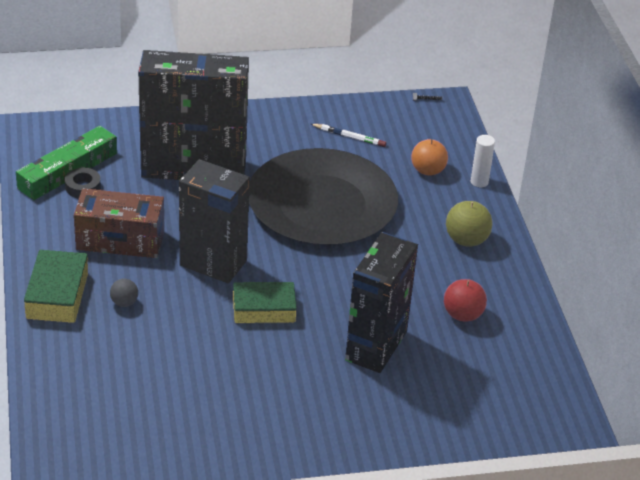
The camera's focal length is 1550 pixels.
How far off is the cylinder at (482, 160) from whoever took this picture? Tell me briefly.
In camera coordinates, the cylinder at (482, 160) has a depth of 2.57 m.

What's the depth of pixel (265, 224) in this frame? Tell me briefly.
From the lens, pixel (265, 224) is about 2.47 m away.

how far away is the sponge at (56, 286) from the camera in this shot
Tell me briefly.
The sponge at (56, 286) appears at a camera distance of 2.31 m.

Does pixel (291, 178) lie beyond 2 m of the camera? (Y/N)
Y.

Tell me the distance from the viewpoint to the pencil at (351, 135). Tell me briefly.
The depth of the pencil at (351, 135) is 2.68 m.

From the pencil at (351, 135), how far is the cylinder at (482, 160)? Tell me briefly.
Straight-line distance, the pencil at (351, 135) to the cylinder at (482, 160): 0.25 m.

